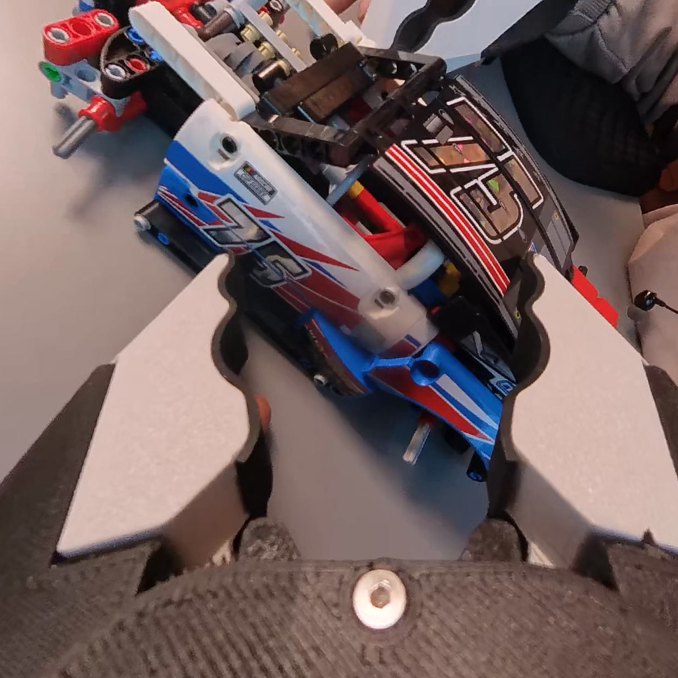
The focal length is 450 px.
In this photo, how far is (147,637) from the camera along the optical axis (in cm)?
5.3

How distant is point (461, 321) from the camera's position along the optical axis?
0.428 feet

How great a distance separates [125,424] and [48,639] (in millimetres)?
31

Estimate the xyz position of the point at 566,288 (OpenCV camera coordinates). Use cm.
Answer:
(5.8, -1.4, 10.6)

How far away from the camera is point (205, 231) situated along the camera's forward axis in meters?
0.148

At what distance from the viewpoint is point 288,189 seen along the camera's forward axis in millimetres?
125

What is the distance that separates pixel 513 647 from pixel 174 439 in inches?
2.20

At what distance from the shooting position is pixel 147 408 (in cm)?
8.4

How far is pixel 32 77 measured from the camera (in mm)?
148

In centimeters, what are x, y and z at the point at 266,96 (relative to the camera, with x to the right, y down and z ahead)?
(-2.1, -7.2, 12.6)

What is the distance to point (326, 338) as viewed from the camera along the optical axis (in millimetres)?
148

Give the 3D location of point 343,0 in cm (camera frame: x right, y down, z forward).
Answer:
(0.3, -16.2, 19.6)

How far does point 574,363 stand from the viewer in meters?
0.085

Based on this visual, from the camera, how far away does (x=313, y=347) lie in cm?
15.6
